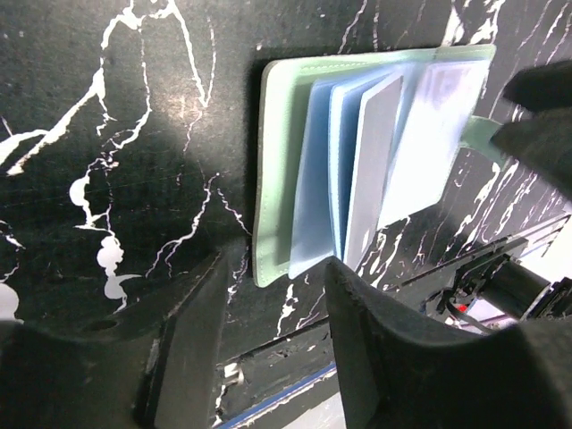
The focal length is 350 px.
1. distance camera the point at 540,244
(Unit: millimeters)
597 millimeters, roughly.
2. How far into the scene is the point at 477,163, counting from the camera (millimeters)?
Its depth is about 270 millimeters.
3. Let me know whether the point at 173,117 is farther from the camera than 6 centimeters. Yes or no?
Yes.
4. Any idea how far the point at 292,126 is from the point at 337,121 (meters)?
I get 0.017 meters.
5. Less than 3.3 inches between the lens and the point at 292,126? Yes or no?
No.
